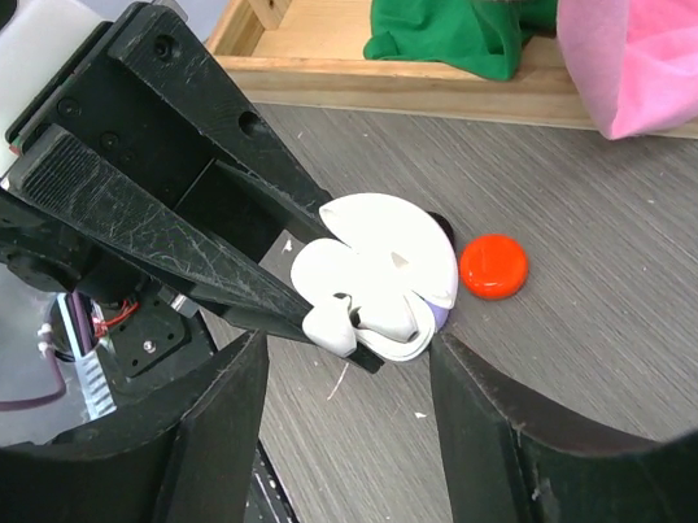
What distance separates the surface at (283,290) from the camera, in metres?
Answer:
The camera is 0.163 metres from the surface at (283,290).
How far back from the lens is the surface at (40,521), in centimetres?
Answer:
4.9 centimetres.
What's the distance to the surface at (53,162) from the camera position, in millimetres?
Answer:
That's 141 millimetres.
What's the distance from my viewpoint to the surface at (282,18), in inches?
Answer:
Depth: 22.8 inches.
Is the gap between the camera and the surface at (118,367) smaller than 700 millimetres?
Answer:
Yes.
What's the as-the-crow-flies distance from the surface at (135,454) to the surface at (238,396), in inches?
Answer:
Around 2.0 inches.
